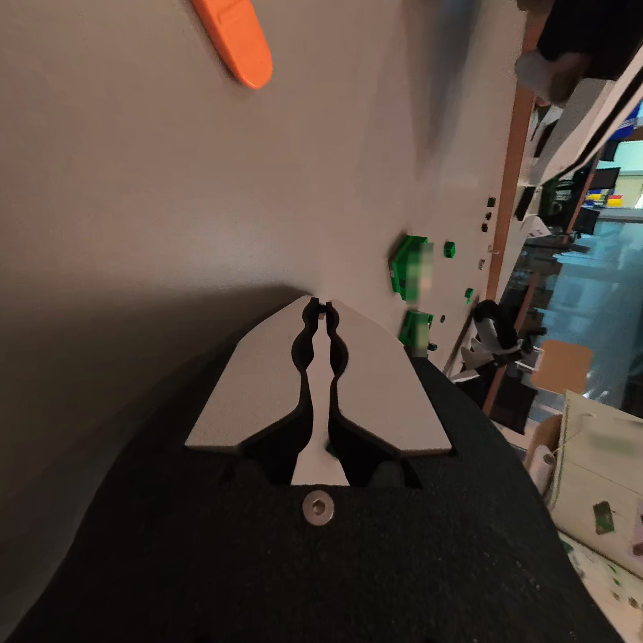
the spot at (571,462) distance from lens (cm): 35.7
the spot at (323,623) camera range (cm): 3.8
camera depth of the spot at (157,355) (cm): 9.1
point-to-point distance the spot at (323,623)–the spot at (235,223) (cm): 10.4
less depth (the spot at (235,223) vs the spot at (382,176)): spot at (235,223)
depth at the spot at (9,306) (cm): 6.2
